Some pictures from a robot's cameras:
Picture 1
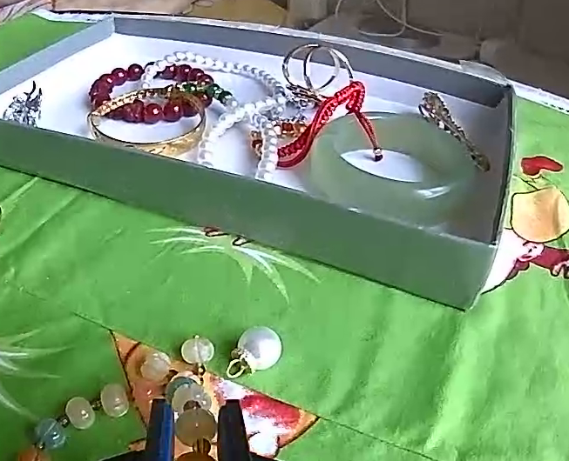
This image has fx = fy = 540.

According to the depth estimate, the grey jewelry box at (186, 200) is 21.9cm from the camera.
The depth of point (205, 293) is 19.5cm.
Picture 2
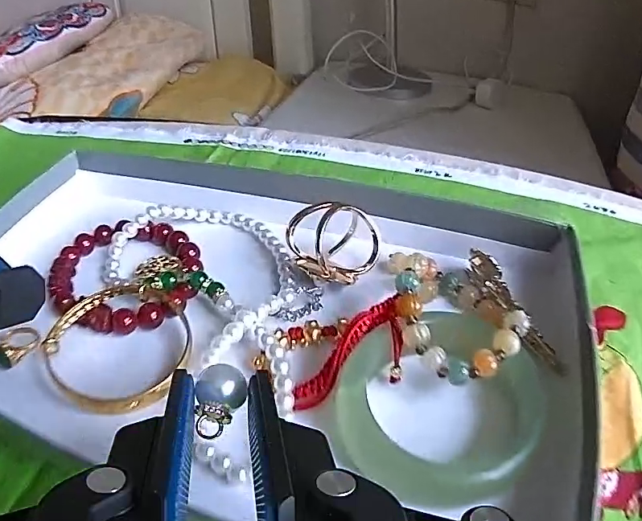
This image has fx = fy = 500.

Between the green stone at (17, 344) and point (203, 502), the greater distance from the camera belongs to the green stone at (17, 344).
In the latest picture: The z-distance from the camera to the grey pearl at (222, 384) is 12.1cm.
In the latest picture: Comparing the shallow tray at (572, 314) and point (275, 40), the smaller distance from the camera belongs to the shallow tray at (572, 314).
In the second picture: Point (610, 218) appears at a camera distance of 27.9cm.
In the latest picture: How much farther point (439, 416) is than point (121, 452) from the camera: 9.1cm.
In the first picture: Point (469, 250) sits 17.8cm from the camera.
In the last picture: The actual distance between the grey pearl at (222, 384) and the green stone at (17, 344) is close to 13.2cm.
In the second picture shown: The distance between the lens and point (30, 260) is 23.5cm.
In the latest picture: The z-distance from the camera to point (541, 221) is 22.3cm.
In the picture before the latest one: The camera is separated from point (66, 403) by 15.2cm.
